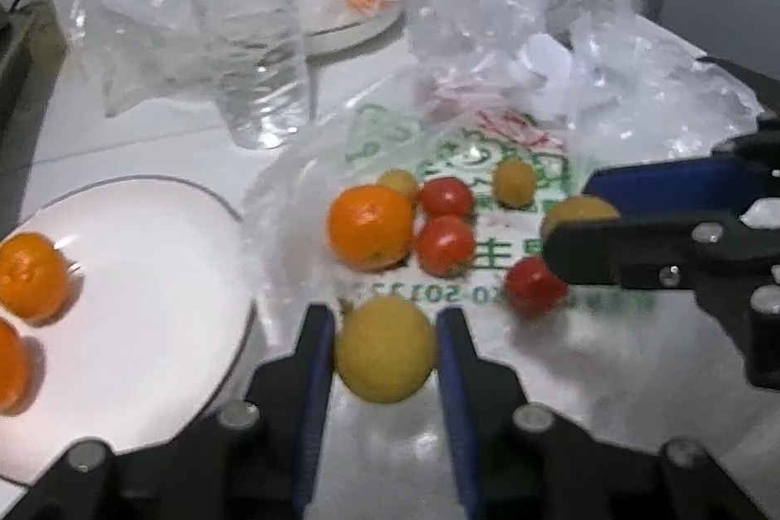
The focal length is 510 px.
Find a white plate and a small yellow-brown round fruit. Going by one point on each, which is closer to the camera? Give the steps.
White plate: at (154, 290), depth ≈ 23.2 cm
Small yellow-brown round fruit: at (385, 356), depth ≈ 10.7 cm
Compare the depths: 10.7 < 23.2
Closer to the camera: small yellow-brown round fruit
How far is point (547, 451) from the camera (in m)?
0.068
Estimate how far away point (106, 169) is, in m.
0.326
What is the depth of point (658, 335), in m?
0.200
